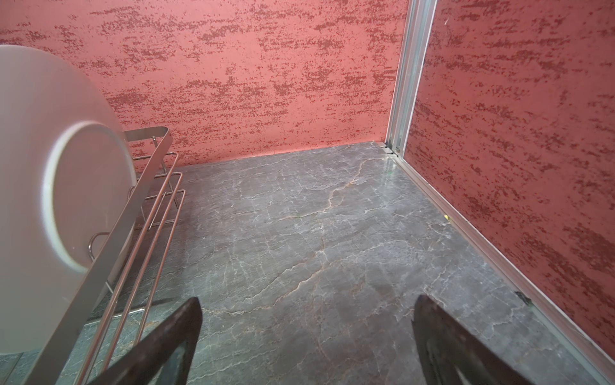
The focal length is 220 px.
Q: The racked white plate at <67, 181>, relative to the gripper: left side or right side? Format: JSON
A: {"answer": "left"}
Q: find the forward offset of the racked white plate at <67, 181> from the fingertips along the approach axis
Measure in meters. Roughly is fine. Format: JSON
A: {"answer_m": 0.07}
